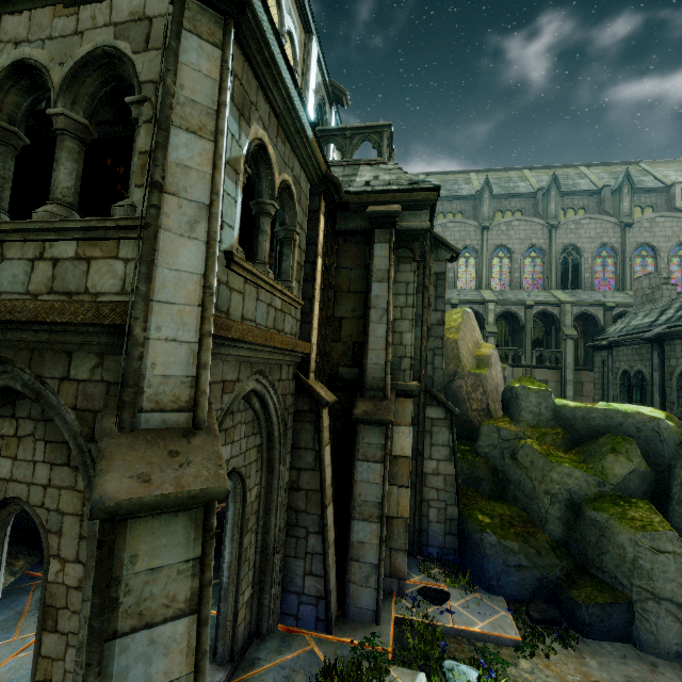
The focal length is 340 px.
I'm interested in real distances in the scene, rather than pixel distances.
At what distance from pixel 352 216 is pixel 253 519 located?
6.38 meters

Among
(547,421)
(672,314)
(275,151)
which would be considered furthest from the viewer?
(672,314)

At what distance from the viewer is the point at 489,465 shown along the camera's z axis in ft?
32.1

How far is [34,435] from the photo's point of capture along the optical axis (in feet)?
11.3

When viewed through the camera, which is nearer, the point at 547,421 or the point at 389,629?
the point at 389,629

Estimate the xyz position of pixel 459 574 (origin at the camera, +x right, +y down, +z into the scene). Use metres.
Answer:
(2.60, 5.12, 7.46)

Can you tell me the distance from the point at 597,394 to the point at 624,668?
17302mm

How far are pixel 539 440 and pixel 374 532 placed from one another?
5412 millimetres

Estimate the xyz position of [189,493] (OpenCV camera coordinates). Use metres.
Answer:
(-1.05, 1.05, 2.35)

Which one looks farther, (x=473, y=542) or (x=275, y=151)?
(x=473, y=542)

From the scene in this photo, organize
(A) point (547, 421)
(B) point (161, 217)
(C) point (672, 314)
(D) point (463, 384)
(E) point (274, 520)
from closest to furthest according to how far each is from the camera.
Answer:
(B) point (161, 217) → (E) point (274, 520) → (A) point (547, 421) → (D) point (463, 384) → (C) point (672, 314)

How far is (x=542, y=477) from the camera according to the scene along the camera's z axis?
316 inches

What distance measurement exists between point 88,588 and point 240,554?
8.19ft

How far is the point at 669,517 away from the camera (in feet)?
23.1

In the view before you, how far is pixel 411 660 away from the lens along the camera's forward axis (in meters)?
5.64

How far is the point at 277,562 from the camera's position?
586cm

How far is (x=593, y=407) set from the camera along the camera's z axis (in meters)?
8.70

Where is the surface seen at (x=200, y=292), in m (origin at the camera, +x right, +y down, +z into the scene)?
(-1.18, -0.41, 2.88)

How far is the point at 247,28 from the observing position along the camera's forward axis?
373 centimetres

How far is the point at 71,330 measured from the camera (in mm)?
2926

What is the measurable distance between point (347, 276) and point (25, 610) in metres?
8.59

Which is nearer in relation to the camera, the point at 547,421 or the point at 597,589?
the point at 597,589

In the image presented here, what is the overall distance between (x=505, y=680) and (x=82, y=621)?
6.00 meters
